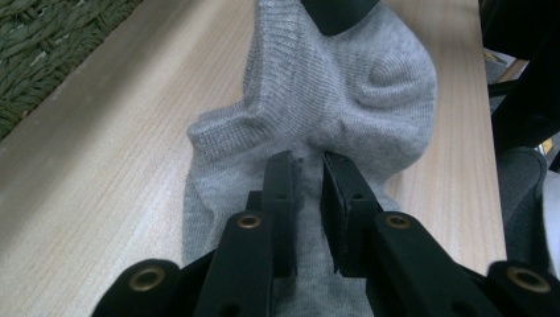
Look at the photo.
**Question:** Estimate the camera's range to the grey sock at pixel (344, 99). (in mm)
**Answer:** 82

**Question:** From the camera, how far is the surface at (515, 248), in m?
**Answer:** 0.184

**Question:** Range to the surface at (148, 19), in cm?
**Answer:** 14.4

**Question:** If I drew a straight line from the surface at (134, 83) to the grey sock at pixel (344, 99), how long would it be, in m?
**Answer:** 0.094

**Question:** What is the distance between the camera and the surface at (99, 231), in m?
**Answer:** 0.095

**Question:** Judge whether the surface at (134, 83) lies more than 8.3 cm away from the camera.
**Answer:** Yes

